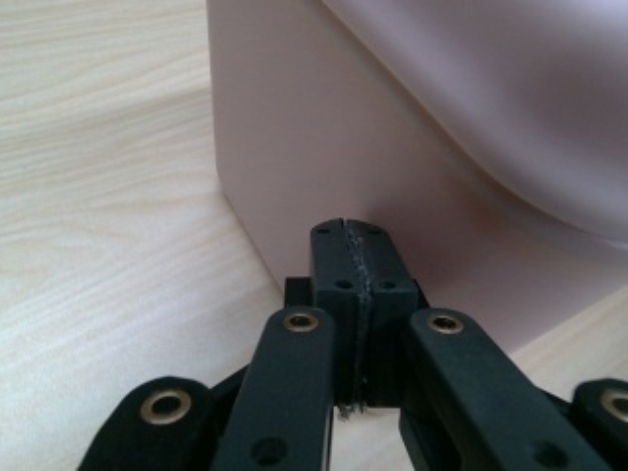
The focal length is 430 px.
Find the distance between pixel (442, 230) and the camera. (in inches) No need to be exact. 3
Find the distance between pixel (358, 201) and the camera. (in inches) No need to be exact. 4
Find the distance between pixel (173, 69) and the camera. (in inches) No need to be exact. 11
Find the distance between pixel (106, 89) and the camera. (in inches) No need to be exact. 10
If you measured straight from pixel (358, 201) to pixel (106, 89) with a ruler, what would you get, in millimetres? 212
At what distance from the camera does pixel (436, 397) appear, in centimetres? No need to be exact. 6
